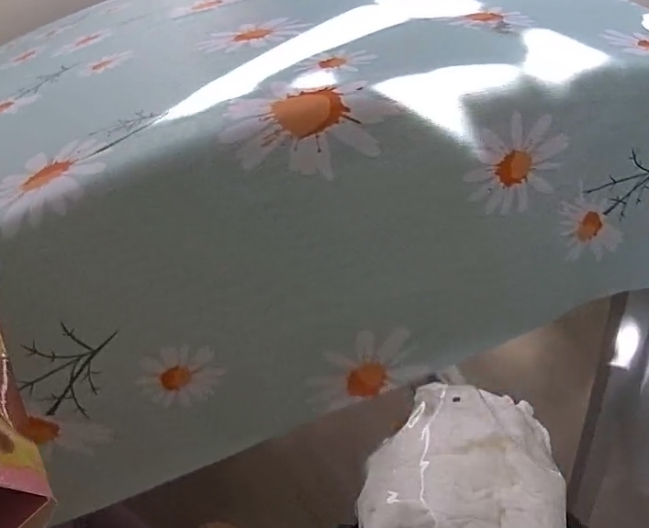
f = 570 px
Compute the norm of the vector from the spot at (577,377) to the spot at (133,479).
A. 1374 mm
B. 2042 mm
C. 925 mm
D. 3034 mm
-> C
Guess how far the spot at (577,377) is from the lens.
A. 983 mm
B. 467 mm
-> A
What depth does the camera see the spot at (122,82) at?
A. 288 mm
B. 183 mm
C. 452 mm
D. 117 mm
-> A
